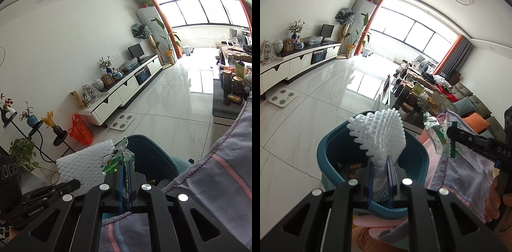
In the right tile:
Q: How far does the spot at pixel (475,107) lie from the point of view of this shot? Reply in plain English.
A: That's 1.784 m.
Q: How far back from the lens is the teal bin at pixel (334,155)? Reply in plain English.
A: That's 0.216 m.
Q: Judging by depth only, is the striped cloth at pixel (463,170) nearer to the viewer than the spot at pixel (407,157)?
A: Yep.
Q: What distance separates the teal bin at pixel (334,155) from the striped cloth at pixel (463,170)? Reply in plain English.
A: About 0.258 m, straight-line.
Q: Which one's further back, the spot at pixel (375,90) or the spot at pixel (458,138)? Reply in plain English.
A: The spot at pixel (375,90), by depth.
